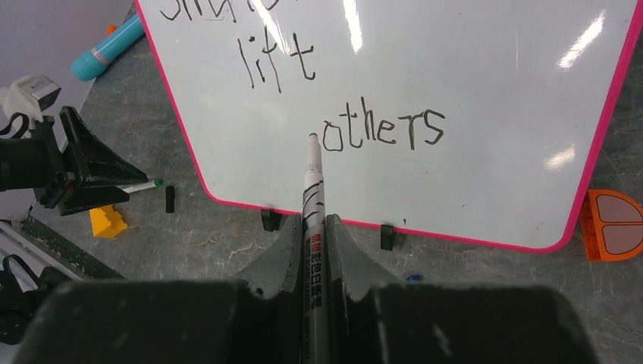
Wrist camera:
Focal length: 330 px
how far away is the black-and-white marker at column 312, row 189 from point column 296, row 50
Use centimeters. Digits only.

19.7

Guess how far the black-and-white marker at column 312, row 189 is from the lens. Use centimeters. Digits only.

14.1

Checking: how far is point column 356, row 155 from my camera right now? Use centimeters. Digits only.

32.6

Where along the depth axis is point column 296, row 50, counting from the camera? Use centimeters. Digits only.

29.4

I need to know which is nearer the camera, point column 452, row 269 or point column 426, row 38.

point column 426, row 38

